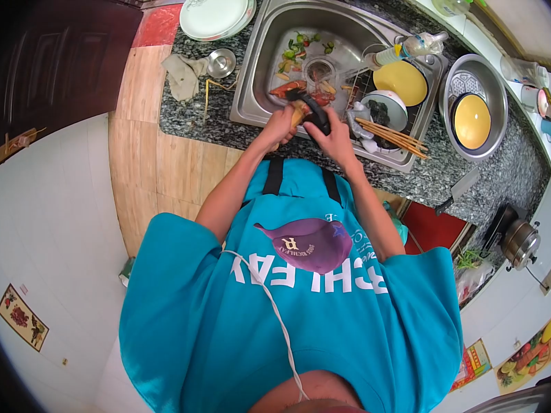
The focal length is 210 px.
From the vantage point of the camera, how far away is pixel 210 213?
1.273ft

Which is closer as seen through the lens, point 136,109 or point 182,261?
point 182,261

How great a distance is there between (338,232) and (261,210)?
0.127 metres

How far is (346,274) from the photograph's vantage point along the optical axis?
24.5cm

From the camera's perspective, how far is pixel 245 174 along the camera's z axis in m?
0.424

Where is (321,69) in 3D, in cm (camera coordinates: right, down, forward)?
(15.0, -47.0, 60.2)

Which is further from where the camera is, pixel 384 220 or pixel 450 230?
pixel 450 230

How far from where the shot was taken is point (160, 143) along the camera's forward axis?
1.311 meters

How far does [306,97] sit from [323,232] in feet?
0.930

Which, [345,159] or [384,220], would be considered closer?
[384,220]

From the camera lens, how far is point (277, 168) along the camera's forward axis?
0.484 metres

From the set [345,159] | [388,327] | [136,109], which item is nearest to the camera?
[388,327]

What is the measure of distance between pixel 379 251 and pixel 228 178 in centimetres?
33.6

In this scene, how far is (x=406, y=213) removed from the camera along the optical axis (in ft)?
4.357

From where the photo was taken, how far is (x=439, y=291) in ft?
0.749

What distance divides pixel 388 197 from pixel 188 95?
1419 millimetres

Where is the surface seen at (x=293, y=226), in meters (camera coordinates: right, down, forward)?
(0.027, 0.031, 0.321)

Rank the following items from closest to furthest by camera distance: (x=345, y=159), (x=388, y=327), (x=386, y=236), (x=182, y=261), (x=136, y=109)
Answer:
(x=388, y=327)
(x=182, y=261)
(x=386, y=236)
(x=345, y=159)
(x=136, y=109)

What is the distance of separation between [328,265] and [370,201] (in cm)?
20.0

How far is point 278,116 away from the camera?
444 millimetres

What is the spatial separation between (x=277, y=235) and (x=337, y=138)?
24.7cm

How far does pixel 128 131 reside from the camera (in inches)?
47.86

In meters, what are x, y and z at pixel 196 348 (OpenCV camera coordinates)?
(-0.078, 0.135, 0.157)
